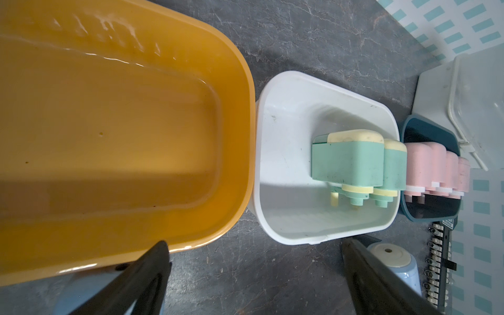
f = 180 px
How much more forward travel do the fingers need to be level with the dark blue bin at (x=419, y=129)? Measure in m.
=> ~0.264 m
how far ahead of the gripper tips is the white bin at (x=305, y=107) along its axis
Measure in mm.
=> ~189 mm
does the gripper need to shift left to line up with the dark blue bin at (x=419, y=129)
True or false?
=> False
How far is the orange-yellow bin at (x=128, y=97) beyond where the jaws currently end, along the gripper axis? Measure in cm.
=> ~10.8 cm
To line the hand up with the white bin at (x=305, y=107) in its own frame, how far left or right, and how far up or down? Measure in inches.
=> 2.9 in to the right; 1.1 in up
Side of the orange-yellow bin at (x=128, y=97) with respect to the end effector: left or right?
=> Left
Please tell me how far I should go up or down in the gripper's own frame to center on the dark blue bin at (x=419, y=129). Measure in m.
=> 0.029 m down
